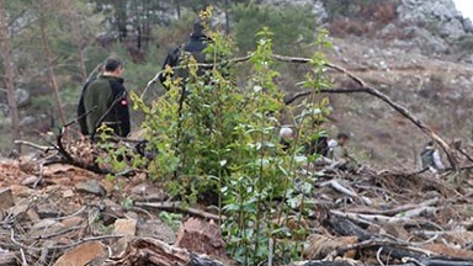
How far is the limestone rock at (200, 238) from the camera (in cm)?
237.7
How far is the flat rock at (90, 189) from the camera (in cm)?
356.6
